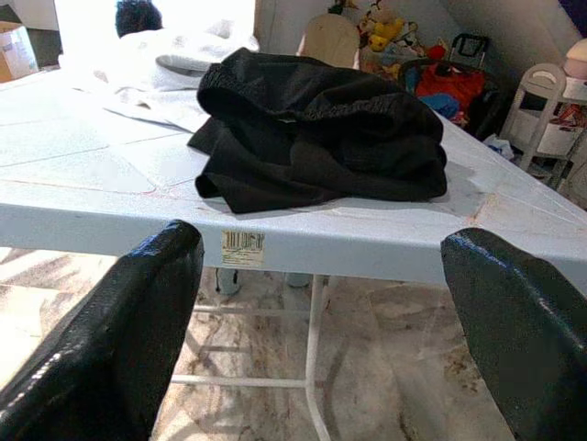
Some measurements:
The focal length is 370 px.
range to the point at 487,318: 8 cm
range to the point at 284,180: 31 cm
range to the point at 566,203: 40 cm
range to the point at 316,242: 29 cm
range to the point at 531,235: 32 cm
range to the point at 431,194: 36 cm
